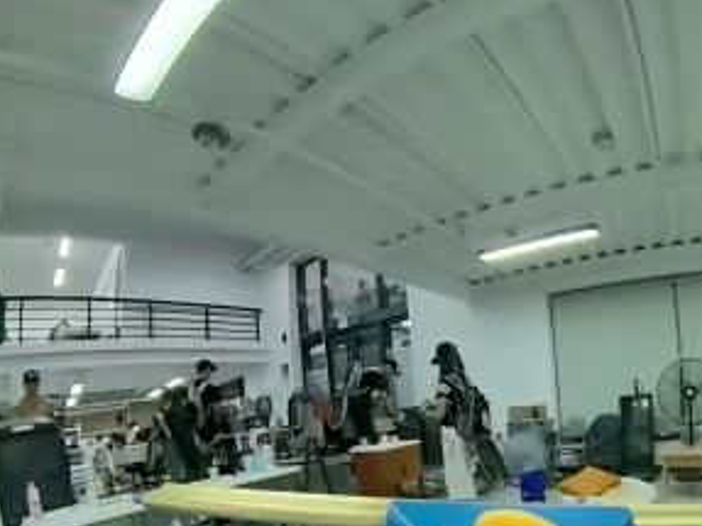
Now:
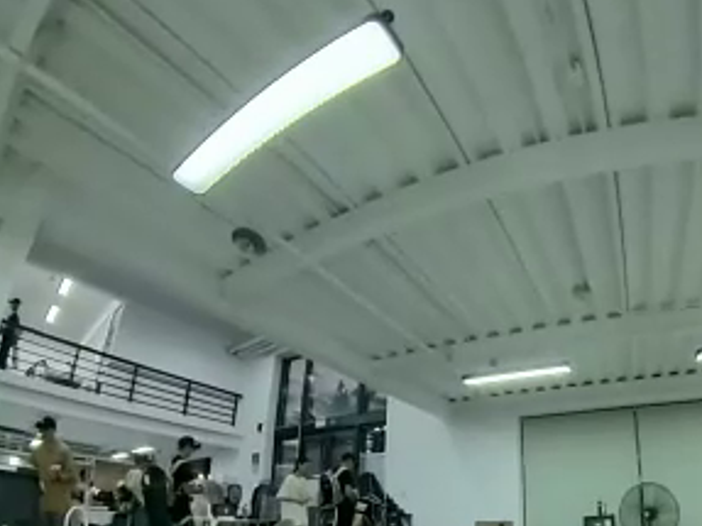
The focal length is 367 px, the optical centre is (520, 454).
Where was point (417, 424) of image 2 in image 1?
[439, 311]
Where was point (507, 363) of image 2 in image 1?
[527, 232]
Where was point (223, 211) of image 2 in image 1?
[181, 114]
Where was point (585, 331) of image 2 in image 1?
[612, 188]
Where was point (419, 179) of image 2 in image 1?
[389, 28]
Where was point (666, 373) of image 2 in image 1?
out of view
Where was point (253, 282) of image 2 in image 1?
[233, 182]
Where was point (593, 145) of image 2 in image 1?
out of view
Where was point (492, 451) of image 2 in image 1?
[521, 332]
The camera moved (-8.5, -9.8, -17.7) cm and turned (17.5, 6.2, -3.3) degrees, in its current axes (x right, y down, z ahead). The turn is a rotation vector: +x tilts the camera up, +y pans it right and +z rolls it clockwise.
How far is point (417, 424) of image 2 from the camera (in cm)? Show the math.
In image 1: (439, 311)
Lens distortion: small
With the camera's turn undone = (439, 311) rotated by (-17.5, -6.2, 3.3) degrees = (408, 422)
Shift in x = 408 - 417 = -9 px, too small to triangulate
Depth by eye ≈ 582.6 cm
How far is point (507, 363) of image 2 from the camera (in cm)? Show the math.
In image 1: (527, 232)
Lens distortion: too large to triangulate
Depth by eye ≈ 441.4 cm
